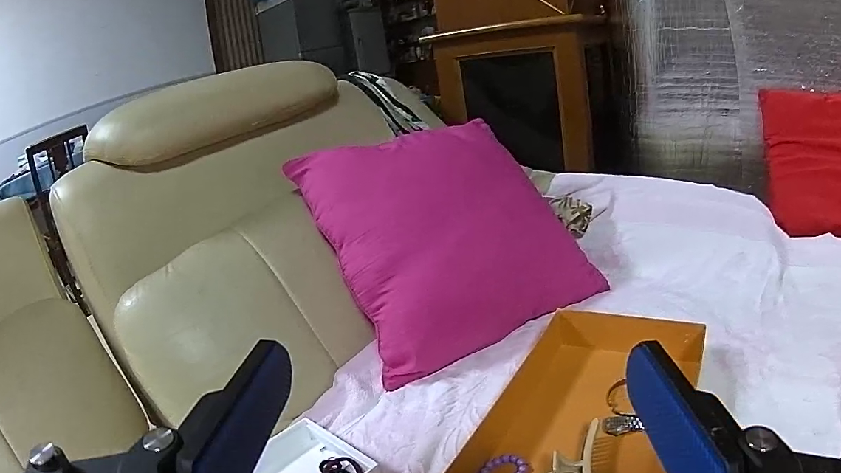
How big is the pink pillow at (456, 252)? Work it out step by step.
Real span ~ 35.0 cm
Opposite edges: (402, 135), (498, 340)
Apparent span = sqrt((498 - 402)**2 + (340 - 135)**2) = 226 px
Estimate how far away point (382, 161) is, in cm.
67.3
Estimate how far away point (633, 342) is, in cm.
53.9
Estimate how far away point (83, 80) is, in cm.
271.2
